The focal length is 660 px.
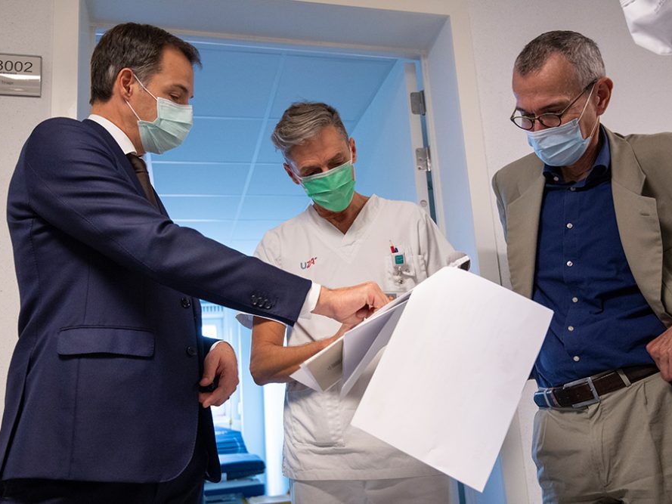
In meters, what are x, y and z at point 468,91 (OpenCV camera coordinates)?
(0.46, -0.56, 2.30)

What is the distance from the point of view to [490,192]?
2.21 metres

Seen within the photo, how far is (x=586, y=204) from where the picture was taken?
1491mm

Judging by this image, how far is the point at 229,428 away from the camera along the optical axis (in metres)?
8.57

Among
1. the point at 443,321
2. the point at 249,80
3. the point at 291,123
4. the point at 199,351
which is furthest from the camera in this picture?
the point at 249,80

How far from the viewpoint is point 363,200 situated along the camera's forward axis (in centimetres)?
180

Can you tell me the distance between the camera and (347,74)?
325 cm

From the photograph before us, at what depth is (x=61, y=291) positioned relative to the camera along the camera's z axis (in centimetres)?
108

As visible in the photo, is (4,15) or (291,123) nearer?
(291,123)

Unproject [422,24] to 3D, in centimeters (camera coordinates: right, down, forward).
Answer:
(31, -83, 241)

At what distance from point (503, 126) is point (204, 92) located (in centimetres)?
168

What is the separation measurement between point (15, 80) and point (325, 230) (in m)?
1.05

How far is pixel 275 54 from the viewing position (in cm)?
303

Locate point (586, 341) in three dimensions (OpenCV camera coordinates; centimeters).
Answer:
(52, 19, 138)

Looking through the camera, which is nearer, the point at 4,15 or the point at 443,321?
the point at 443,321

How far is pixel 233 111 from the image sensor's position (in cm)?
362

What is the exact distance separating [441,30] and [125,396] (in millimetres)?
1889

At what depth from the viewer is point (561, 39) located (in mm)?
1523

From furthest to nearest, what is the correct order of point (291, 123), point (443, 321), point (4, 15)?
point (4, 15)
point (291, 123)
point (443, 321)

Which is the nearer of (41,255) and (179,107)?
(41,255)

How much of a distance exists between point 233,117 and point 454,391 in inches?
118

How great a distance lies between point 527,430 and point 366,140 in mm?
1862

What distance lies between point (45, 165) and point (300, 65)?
7.24 feet
